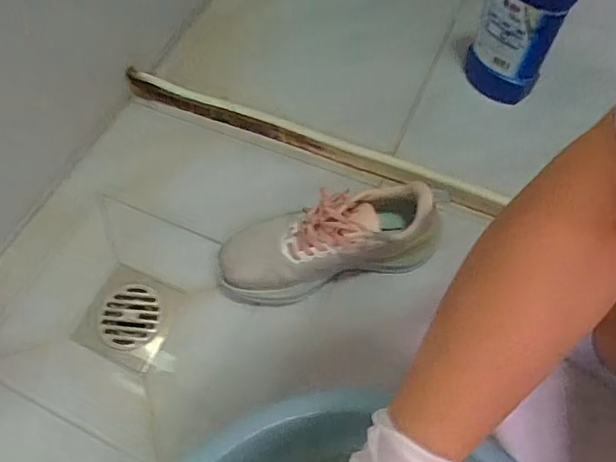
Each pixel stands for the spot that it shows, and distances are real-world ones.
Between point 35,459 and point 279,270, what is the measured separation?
310 millimetres

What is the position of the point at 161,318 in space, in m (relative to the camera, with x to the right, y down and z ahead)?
(-0.169, 0.100, 0.571)

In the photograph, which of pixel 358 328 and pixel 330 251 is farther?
pixel 358 328

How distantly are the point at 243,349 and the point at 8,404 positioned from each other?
253 mm

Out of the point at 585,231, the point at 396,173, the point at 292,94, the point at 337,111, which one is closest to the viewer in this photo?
the point at 585,231

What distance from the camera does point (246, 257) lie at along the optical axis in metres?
0.54

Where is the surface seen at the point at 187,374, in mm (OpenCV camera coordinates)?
(-131, 156, 541)

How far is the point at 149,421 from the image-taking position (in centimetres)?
51.5

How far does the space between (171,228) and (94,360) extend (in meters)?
0.17

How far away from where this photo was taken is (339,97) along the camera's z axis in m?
1.15

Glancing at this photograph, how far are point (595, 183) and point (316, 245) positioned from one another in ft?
0.94

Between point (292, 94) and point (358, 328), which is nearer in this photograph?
point (358, 328)

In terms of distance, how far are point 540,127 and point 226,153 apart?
483mm

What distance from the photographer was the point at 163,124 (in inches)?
28.45

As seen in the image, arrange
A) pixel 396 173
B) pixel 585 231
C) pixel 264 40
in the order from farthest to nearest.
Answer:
pixel 264 40 > pixel 396 173 > pixel 585 231

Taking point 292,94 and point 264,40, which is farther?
point 292,94

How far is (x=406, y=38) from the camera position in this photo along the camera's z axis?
3.263ft

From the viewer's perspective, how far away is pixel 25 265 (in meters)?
0.61

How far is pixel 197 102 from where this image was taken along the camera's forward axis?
0.69m

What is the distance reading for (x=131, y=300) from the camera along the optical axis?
0.58m

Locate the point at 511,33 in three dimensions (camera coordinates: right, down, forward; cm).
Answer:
(25.1, -24.4, 62.5)

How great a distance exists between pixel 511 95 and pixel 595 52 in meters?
0.13

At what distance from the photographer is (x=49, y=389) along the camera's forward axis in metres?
0.53
